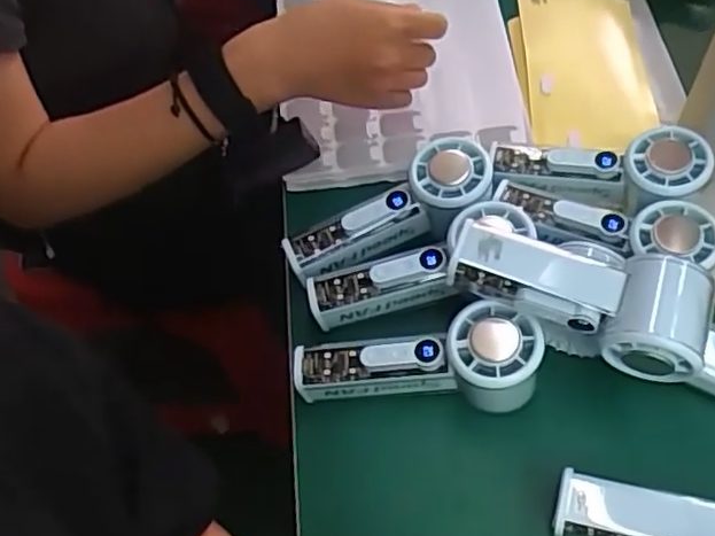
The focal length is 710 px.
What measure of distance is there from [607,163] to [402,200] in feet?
0.48

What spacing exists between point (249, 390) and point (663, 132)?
0.85 metres

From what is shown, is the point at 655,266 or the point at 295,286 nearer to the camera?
the point at 655,266

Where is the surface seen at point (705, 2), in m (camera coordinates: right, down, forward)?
(0.349, -0.266, 0.687)

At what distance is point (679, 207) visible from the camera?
1.471 feet

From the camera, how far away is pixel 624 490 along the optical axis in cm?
39.3

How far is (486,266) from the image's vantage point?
409 millimetres

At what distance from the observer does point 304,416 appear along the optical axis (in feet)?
1.51

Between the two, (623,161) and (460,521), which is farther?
(623,161)

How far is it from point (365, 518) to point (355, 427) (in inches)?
2.20

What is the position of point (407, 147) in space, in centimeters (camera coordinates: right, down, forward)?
(4.0, -9.4, 55.8)

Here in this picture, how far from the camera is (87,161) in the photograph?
21.65 inches

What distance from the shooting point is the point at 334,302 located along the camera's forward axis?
1.553 ft

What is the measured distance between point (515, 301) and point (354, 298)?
0.11 metres

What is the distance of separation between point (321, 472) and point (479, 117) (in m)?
0.30

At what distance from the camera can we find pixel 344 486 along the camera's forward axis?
448 mm

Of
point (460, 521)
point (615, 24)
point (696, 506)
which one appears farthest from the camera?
point (615, 24)

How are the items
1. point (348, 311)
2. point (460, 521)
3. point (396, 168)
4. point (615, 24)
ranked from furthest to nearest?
point (615, 24)
point (396, 168)
point (348, 311)
point (460, 521)

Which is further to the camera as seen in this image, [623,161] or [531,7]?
[531,7]

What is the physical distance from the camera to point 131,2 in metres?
0.56

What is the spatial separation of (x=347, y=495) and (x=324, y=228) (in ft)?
0.58

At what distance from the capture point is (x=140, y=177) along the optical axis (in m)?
0.56

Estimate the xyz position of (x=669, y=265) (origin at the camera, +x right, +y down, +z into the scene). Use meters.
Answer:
(0.176, -0.001, 0.385)
